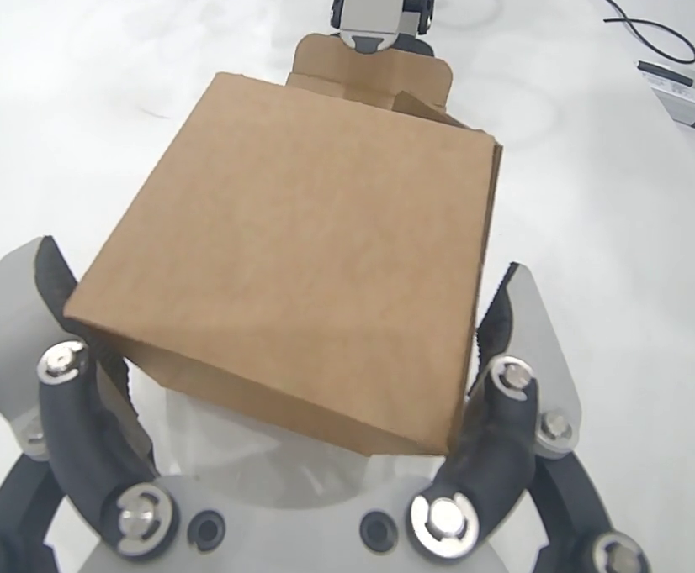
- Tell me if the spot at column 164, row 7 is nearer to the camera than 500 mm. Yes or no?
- yes
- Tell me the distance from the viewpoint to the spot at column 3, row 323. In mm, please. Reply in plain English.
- Seen from the camera, the spot at column 3, row 323 lies at a depth of 79 mm.
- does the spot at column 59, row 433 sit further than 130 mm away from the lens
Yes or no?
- no
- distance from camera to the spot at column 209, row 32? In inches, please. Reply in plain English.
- Along the camera's viewing axis, the spot at column 209, row 32 is 9.0 in out.
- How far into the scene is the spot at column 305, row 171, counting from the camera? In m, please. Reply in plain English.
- Seen from the camera, the spot at column 305, row 171 lies at a depth of 0.096 m.
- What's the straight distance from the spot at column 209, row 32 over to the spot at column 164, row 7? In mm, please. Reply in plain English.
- Taking depth into account, the spot at column 209, row 32 and the spot at column 164, row 7 are 43 mm apart.
